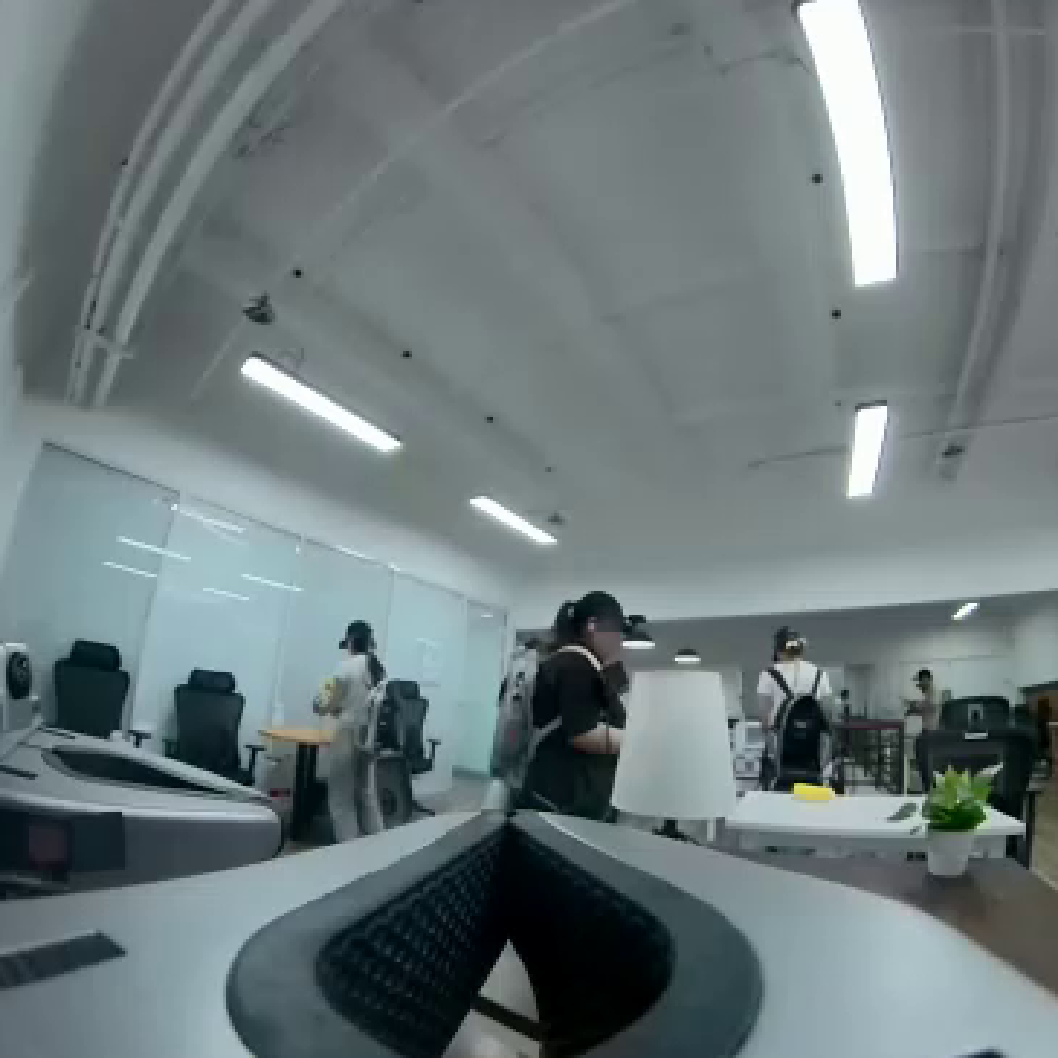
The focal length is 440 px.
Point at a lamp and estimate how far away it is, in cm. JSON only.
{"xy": [679, 757], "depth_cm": 46.9}
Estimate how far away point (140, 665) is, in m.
2.401
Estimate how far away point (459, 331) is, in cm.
293.9
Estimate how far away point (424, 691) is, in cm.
441.1
